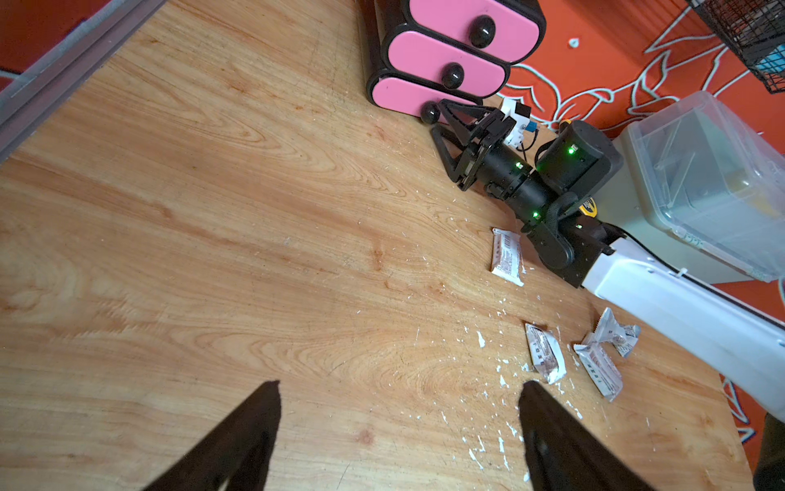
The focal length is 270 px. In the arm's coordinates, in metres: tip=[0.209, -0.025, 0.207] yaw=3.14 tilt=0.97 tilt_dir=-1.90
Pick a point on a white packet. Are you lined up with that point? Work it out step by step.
White packet: pixel (505, 266)
Spot straight below the gripper: (307, 379)
Error right in the picture: about 0.264 m
Error up in the picture: about 0.137 m
Picture right, in the arm's axes = (cos(yaw), sin(yaw)) = (cos(3.14), sin(3.14)) = (-1.000, 0.002)
Picture up, in the arm's axes = (-sin(yaw), cos(yaw)) = (-0.002, -1.000)
Move = error right * picture right + error up * picture up = 0.264 * (-1.000, 0.002) + 0.137 * (-0.002, -1.000) = (-0.264, -0.136) m
Goal = tip + move = (0.209, -0.025) + (-0.264, -0.136) = (-0.055, -0.161) m
Length of the move = sqrt((-0.264)^2 + (-0.136)^2) = 0.297 m
Lined up (within 0.02 m)? 0.297 >= 0.02, so no
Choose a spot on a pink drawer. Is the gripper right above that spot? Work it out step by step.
Pink drawer: pixel (421, 55)
Spot straight below the gripper: (307, 379)
Error right in the picture: about 0.082 m
Error up in the picture: about 0.352 m
Picture right, in the arm's axes = (cos(yaw), sin(yaw)) = (cos(3.14), sin(3.14)) = (-1.000, 0.002)
Picture up, in the arm's axes = (-sin(yaw), cos(yaw)) = (-0.002, -1.000)
Move = error right * picture right + error up * picture up = 0.082 * (-1.000, 0.002) + 0.352 * (-0.002, -1.000) = (-0.083, -0.352) m
Goal = tip + move = (0.209, -0.025) + (-0.083, -0.352) = (0.126, -0.377) m
Length of the move = sqrt((-0.083)^2 + (-0.352)^2) = 0.362 m
Lined up (within 0.02 m)? 0.362 >= 0.02, so no
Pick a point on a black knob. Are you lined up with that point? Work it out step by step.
Black knob: pixel (483, 26)
Spot straight below the gripper: (307, 379)
Error right in the picture: about 0.130 m
Error up in the picture: about 0.348 m
Picture right, in the arm's axes = (cos(yaw), sin(yaw)) = (cos(3.14), sin(3.14)) = (-1.000, 0.002)
Picture up, in the arm's axes = (-sin(yaw), cos(yaw)) = (-0.002, -1.000)
Move = error right * picture right + error up * picture up = 0.130 * (-1.000, 0.002) + 0.348 * (-0.002, -1.000) = (-0.131, -0.348) m
Goal = tip + move = (0.209, -0.025) + (-0.131, -0.348) = (0.078, -0.373) m
Length of the move = sqrt((-0.131)^2 + (-0.348)^2) = 0.372 m
Lined up (within 0.02 m)? 0.372 >= 0.02, so no
